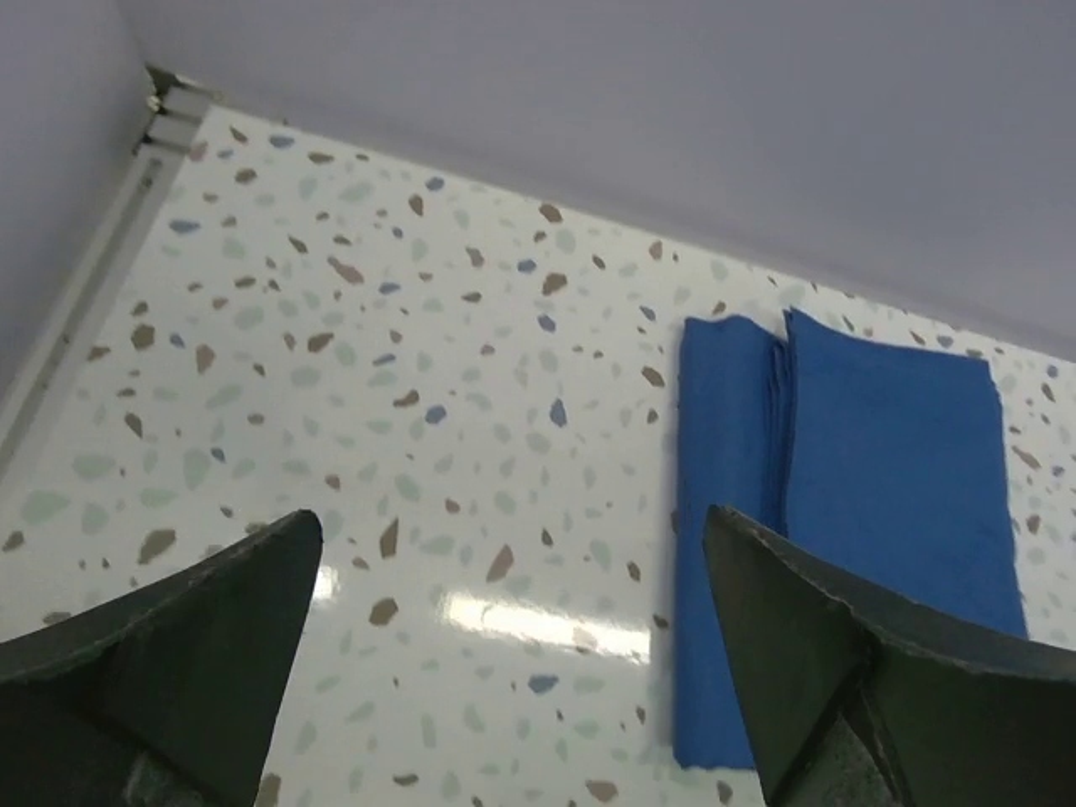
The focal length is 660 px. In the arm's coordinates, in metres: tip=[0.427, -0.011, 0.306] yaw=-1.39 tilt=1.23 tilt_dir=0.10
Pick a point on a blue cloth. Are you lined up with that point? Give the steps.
Blue cloth: at (861, 446)
Where the gripper would land if it went straight down: (425, 615)
Error right in the picture ≈ 0.324 m
Error up in the picture ≈ 0.129 m
Picture right, in the arm's axes = (cos(yaw), sin(yaw)) = (cos(-1.39), sin(-1.39)) = (0.180, -0.984)
Picture up, in the arm's axes = (-sin(yaw), cos(yaw)) = (0.984, 0.180)
Move = error right * picture right + error up * picture up = 0.324 * (0.180, -0.984) + 0.129 * (0.984, 0.180) = (0.185, -0.296) m
Target = tip + move = (0.427, -0.011) + (0.185, -0.296) = (0.612, -0.307) m
Length of the move = sqrt(0.185^2 + (-0.296)^2) = 0.349 m
Lined up (within 0.02 m)? 0.349 >= 0.02, so no
